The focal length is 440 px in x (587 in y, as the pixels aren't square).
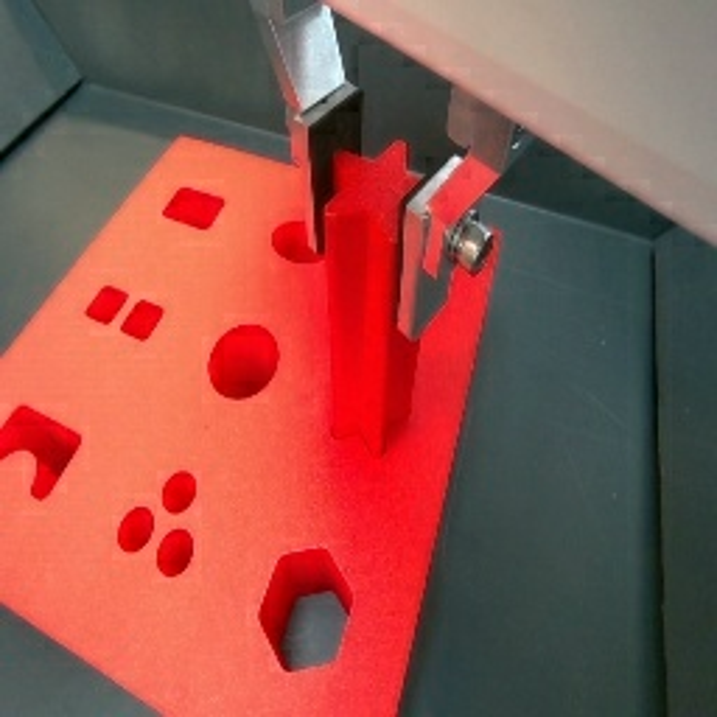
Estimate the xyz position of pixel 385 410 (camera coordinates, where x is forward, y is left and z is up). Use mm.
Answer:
(176, -14, -16)

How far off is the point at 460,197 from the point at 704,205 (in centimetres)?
5.2

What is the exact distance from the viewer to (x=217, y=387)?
0.740ft

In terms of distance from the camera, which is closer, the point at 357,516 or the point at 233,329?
the point at 357,516

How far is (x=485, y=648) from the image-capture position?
0.678ft

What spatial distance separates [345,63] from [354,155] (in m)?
0.22

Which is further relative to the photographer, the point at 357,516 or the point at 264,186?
the point at 264,186

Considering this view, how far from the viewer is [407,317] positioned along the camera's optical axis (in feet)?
0.41

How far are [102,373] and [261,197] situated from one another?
0.12 meters

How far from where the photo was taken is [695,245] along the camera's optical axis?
0.910 feet

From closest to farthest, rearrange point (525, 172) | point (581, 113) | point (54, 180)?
point (581, 113)
point (525, 172)
point (54, 180)

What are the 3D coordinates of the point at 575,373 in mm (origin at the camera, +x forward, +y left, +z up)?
(273, -141, -7)

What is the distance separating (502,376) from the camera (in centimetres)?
27.3

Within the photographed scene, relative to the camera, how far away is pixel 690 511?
0.702ft

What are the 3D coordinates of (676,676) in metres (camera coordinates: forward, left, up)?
(0.190, -0.143, -0.105)

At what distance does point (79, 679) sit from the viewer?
205 mm

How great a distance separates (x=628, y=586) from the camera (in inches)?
8.53

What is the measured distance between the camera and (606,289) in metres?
0.30

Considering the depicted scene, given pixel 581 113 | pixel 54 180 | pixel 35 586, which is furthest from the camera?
pixel 54 180

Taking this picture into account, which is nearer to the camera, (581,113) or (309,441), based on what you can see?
(581,113)

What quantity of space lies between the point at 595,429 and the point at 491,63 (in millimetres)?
229

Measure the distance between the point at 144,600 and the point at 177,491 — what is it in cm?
3.8
